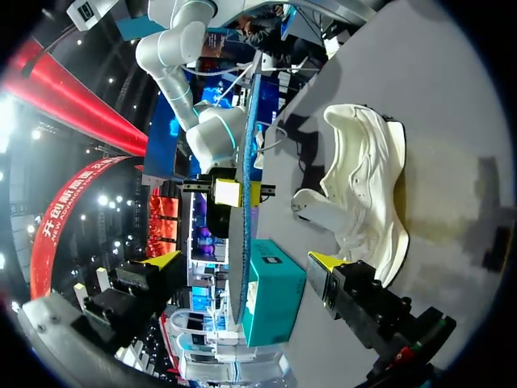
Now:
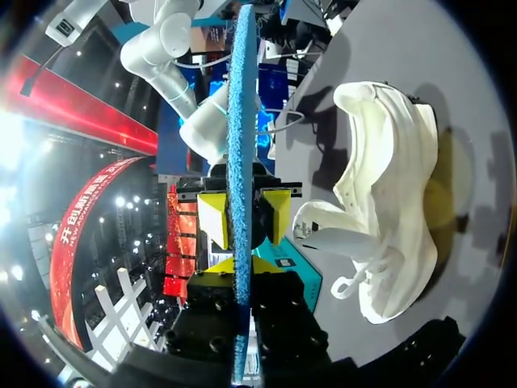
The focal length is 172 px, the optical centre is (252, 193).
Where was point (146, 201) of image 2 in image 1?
[128, 202]
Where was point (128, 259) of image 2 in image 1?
[106, 260]
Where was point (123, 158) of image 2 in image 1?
[109, 156]
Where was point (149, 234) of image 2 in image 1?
[130, 235]
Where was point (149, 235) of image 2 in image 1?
[130, 237]
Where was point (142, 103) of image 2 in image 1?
[133, 102]
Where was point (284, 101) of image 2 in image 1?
[274, 113]
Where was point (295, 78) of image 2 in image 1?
[285, 90]
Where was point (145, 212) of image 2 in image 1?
[127, 213]
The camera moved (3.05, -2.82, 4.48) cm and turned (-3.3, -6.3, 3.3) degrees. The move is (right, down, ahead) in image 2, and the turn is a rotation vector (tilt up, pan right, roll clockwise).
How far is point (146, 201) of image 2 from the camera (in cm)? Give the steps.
Same point in image 1: (128, 202)
Lens distortion: too large to triangulate
Depth by eye ≈ 552.7 cm
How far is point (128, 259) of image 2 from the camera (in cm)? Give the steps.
Same point in image 1: (106, 260)
Lens distortion: too large to triangulate
Depth by eye ≈ 426.1 cm
